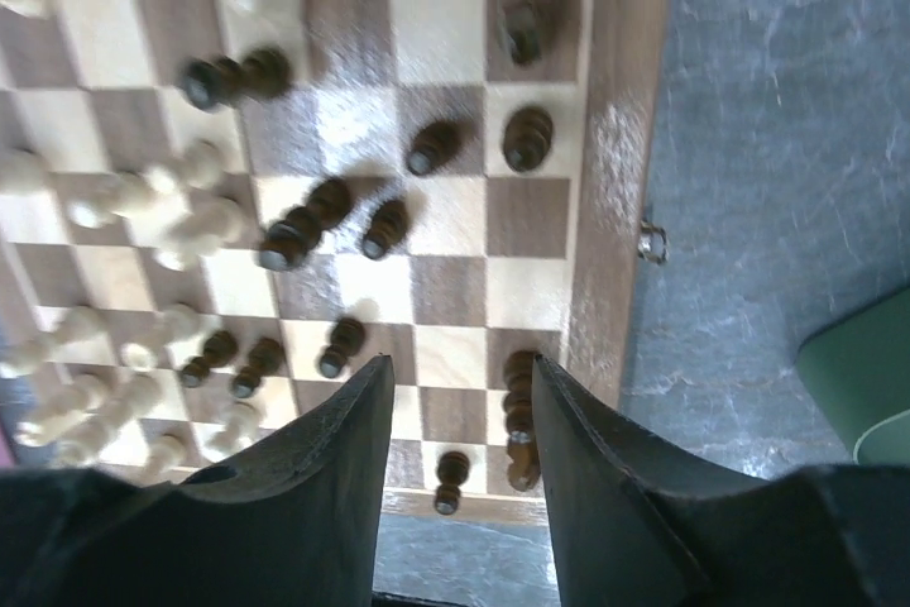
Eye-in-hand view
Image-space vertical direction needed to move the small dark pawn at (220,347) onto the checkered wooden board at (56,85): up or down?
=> Up.
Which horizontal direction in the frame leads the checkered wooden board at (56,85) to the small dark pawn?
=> Right.
